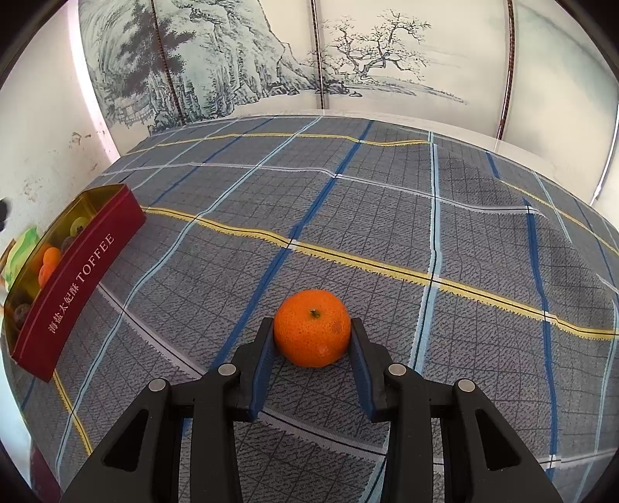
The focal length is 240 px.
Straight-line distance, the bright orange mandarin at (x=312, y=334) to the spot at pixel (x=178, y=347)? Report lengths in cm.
Straight line: 9.0 centimeters.
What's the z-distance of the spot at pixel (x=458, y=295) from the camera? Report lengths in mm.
Depth: 133 millimeters.
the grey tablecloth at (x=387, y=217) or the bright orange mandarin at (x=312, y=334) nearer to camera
Closer: the bright orange mandarin
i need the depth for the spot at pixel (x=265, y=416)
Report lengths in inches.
Roughly 3.9 inches.
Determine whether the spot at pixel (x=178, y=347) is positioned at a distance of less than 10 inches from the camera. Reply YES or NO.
YES
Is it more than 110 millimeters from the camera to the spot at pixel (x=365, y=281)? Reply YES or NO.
YES
